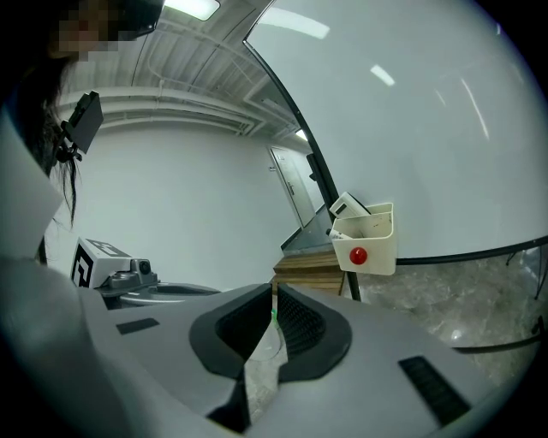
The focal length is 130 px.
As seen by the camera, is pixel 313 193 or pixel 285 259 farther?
pixel 313 193

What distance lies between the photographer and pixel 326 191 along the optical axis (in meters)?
0.323

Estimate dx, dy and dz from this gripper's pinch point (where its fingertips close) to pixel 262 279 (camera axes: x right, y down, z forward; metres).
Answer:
(-0.164, 0.822, 1.680)

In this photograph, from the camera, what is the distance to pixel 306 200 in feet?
11.322

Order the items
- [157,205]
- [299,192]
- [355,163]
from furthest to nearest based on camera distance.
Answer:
1. [299,192]
2. [157,205]
3. [355,163]

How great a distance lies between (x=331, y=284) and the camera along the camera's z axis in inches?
49.32

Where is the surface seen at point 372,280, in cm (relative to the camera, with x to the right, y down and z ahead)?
(105.9, 66.0, 113.4)

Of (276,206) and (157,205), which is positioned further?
(276,206)

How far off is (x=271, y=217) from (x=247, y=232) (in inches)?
23.36

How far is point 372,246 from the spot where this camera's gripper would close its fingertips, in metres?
0.198

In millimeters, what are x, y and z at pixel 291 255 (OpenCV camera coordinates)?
(295, 614, 2149)

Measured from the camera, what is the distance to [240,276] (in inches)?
61.02

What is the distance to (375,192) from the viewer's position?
0.241 metres

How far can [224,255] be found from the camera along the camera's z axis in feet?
4.860

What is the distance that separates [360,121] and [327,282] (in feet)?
4.901

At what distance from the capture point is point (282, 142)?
337.3 centimetres

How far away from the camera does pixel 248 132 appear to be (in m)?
2.270

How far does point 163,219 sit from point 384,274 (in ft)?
5.202

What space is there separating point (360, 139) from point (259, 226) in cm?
186.1

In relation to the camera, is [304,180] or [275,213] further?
[304,180]

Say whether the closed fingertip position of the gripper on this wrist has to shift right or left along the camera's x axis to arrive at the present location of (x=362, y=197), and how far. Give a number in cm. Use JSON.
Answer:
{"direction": "right", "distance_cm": 21.3}

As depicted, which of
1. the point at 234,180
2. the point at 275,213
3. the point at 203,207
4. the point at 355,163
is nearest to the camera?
the point at 355,163

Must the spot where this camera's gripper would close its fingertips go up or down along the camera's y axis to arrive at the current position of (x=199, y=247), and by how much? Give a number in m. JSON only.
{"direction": "down", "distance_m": 0.256}

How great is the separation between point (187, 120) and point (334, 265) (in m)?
2.699

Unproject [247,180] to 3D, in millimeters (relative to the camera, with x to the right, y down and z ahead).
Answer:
(-447, -648, 2065)

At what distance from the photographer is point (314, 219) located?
11.197 feet

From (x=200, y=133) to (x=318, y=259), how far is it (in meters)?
2.514
